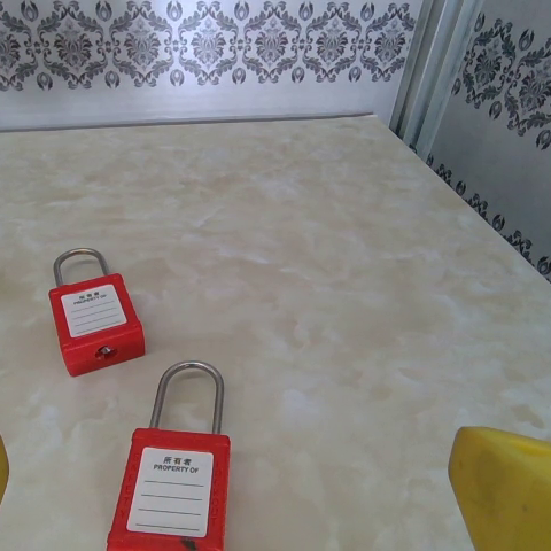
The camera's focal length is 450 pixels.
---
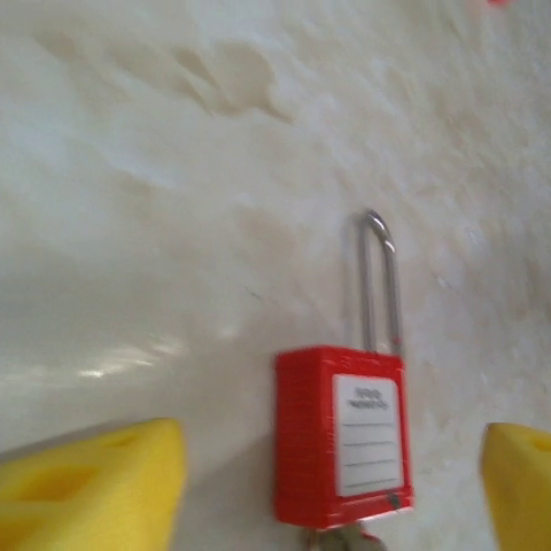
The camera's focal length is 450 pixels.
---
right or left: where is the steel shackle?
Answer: Right
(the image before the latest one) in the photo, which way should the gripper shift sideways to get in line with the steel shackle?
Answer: Left
